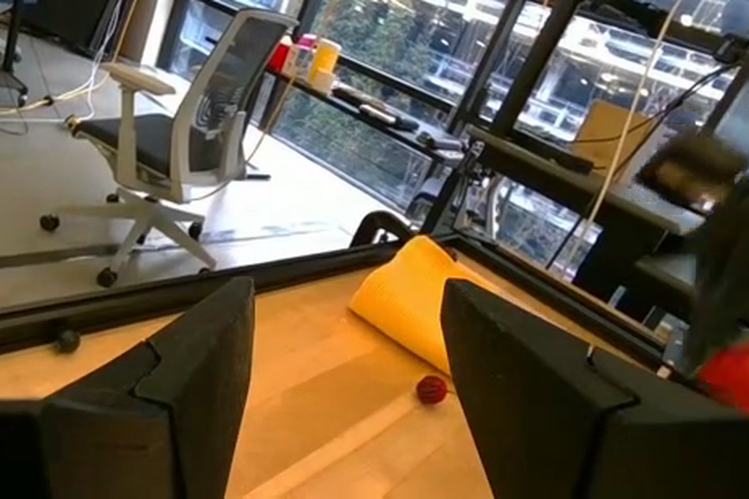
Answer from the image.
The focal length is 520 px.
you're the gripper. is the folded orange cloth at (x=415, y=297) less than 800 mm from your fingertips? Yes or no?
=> yes
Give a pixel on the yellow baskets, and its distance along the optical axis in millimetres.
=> no yellow baskets in view
